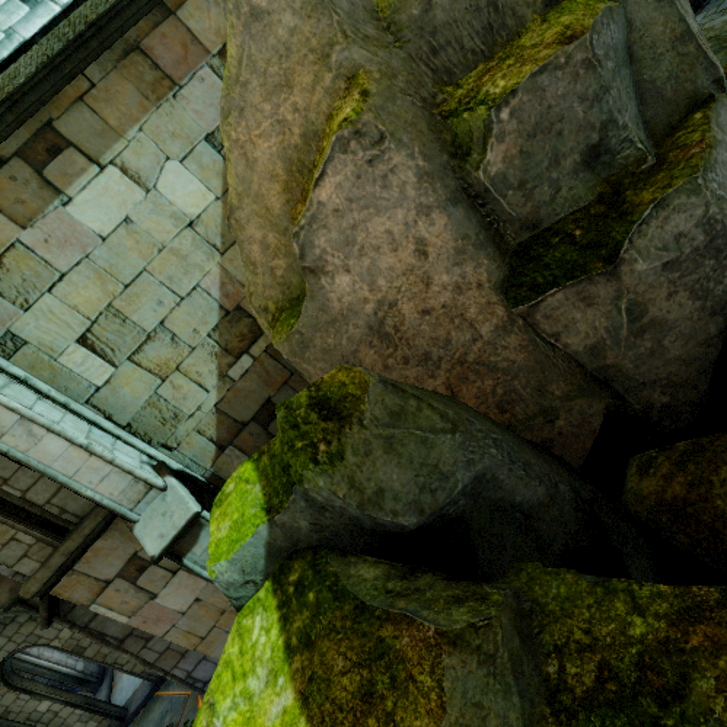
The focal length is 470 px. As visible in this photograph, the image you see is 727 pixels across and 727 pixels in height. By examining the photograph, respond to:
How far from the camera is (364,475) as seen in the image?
353 cm

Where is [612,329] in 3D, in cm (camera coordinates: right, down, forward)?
(226, -31, 404)

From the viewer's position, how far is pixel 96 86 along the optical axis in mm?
5800

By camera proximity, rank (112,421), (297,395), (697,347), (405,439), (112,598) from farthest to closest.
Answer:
(112,598)
(112,421)
(697,347)
(297,395)
(405,439)

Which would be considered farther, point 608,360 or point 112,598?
point 112,598

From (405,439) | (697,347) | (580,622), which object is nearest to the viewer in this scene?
(580,622)

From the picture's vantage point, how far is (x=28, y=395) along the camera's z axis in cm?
612

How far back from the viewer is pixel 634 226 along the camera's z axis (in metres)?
3.55

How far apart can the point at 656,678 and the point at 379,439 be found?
6.72 feet

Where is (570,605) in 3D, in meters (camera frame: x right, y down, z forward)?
(1.24, 1.43, 2.82)

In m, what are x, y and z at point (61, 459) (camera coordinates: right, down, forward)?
(-3.65, 1.14, 6.13)

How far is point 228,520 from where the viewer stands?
4.08m

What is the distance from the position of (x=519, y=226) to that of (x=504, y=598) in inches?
123

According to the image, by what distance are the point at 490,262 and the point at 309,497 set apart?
2648 mm

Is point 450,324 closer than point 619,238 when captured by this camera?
No

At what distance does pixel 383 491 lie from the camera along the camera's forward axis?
11.6 feet

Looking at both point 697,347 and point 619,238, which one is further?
point 697,347

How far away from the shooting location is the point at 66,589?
7314 mm

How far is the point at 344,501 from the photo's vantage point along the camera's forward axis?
355 centimetres

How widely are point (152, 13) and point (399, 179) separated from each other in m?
4.43

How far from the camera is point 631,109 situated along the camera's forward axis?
152 inches

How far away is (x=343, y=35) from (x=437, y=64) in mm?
963

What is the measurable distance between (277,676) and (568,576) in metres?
1.94
